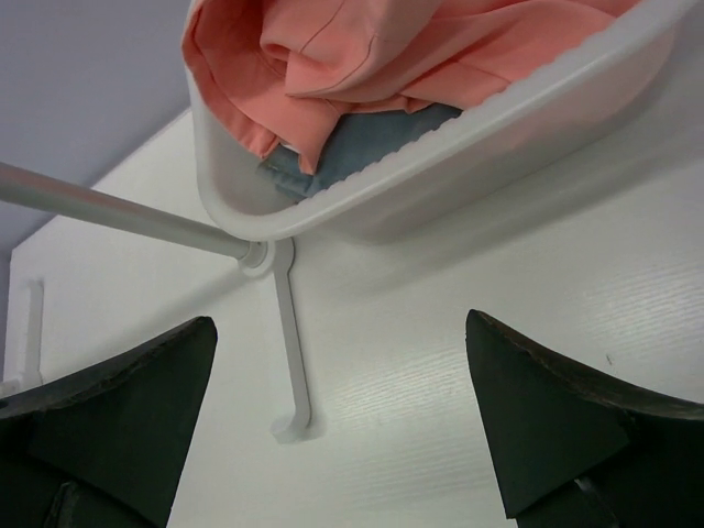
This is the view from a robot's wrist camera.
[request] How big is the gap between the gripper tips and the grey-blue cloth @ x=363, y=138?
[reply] roughly 19.3 centimeters
